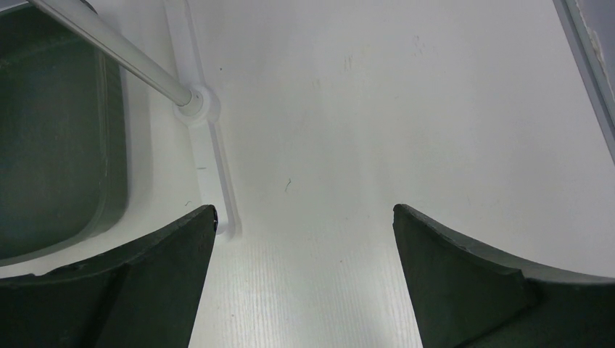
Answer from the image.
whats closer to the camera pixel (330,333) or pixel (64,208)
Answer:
Pixel (330,333)
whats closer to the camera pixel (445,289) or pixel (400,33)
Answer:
Pixel (445,289)
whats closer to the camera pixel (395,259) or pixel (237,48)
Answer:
Pixel (395,259)
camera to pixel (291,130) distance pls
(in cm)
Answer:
Approx. 40.8 centimetres
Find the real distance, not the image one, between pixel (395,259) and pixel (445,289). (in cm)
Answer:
Approx. 27.8 centimetres
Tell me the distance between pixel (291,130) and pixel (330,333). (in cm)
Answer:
Approx. 24.8 centimetres
